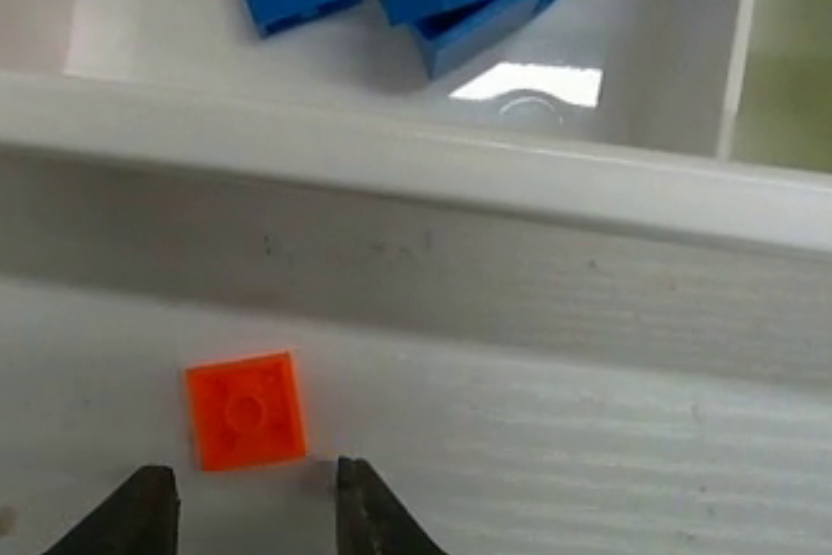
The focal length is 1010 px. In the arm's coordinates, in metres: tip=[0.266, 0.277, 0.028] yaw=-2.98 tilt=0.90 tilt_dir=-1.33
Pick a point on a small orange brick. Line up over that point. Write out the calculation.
Small orange brick: at (242, 400)
Going straight down, the gripper lands at: (259, 482)
Gap right in the image: about -0.002 m
Gap up in the image: about 0.012 m
Image right, in the arm's axes = (cos(yaw), sin(yaw)) = (cos(-2.98), sin(-2.98)) = (-0.987, -0.161)
Image up, in the arm's axes = (-sin(yaw), cos(yaw)) = (0.161, -0.987)
Move = gap right * image right + gap up * image up = -0.002 * (-0.987, -0.161) + 0.012 * (0.161, -0.987) = (0.004, -0.012) m
Target = tip + move = (0.266, 0.277) + (0.004, -0.012) = (0.270, 0.265) m
Length of the move = sqrt(0.004^2 + (-0.012)^2) = 0.013 m
Lined up before the move (within 0.02 m)? 0.013 < 0.02, so yes
